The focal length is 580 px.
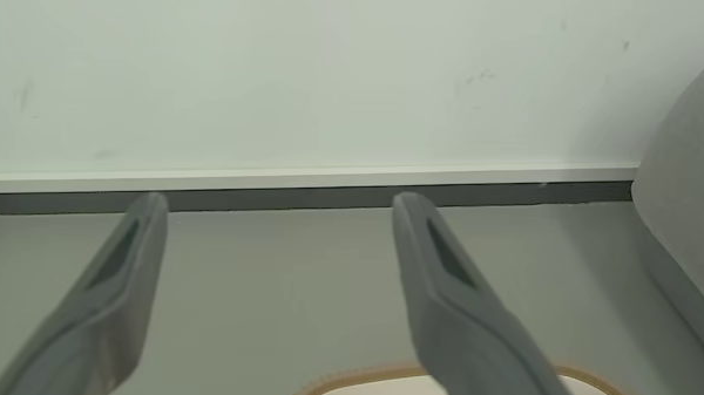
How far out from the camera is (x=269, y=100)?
72.3 cm

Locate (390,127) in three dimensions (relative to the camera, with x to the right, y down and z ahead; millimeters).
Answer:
(51, -94, 777)

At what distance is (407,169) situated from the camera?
0.822m

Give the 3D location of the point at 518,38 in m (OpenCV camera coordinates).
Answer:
(0.204, -0.197, 0.731)

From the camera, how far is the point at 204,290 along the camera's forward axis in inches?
27.60

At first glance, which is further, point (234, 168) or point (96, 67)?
point (234, 168)

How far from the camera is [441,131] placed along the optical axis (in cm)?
79.5

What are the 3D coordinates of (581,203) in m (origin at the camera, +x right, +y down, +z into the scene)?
(0.346, 0.009, 0.910)

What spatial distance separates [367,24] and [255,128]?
19.5 cm

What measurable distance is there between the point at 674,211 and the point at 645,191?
4.8 cm

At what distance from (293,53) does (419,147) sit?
22.4cm

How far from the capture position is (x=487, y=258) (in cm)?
79.9

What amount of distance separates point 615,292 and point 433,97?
340 mm

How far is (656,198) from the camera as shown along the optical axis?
68.9 cm

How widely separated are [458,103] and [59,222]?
574 mm

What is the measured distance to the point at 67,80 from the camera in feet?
2.157

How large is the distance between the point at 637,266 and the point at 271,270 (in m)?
0.489

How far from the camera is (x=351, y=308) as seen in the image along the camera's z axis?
0.704 m

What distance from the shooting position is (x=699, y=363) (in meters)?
0.688
